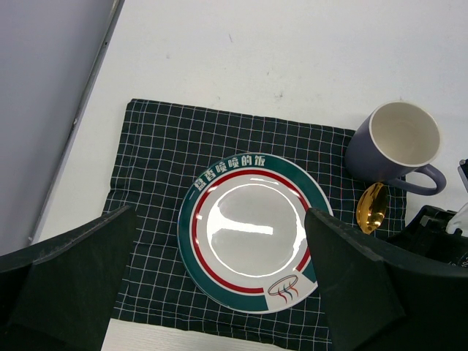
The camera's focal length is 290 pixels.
If the camera were rotated 180 degrees about its viewing axis, would the mug appear to the left of the gripper?
yes
The mug should sit in the middle of the final image. Trimming is not allowed, only adding canvas: which side, left or right?
right
